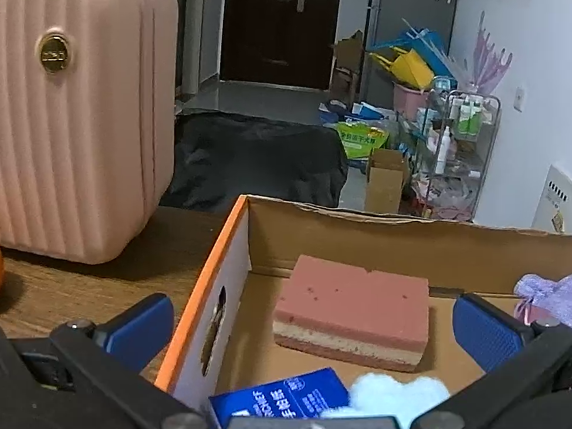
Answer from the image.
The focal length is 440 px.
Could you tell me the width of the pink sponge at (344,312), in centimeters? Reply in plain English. The breadth of the pink sponge at (344,312) is about 10.0 cm.
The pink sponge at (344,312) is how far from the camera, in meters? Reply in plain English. The pink sponge at (344,312) lies at roughly 0.277 m from the camera.
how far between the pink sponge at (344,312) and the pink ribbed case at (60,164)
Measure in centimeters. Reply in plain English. Measured point to point, the pink sponge at (344,312) and the pink ribbed case at (60,164) are 22.3 cm apart.
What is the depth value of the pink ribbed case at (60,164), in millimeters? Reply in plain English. The camera is separated from the pink ribbed case at (60,164) by 276 mm.
